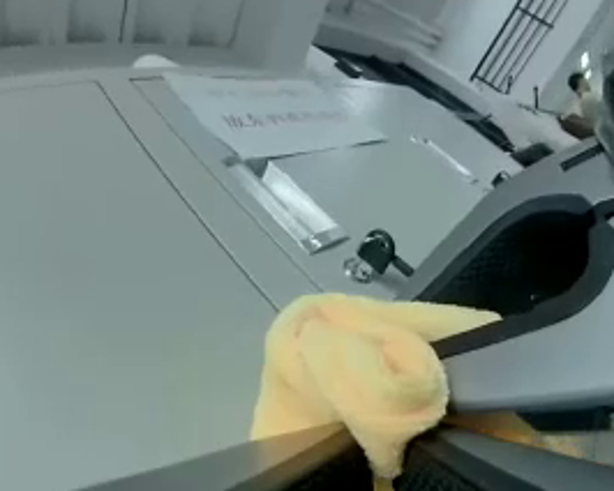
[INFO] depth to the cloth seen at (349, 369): 9.6 centimeters
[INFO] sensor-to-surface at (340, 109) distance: 43.4 centimeters
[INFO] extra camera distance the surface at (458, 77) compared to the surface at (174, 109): 479.3 centimeters
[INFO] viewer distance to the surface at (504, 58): 522.8 centimeters
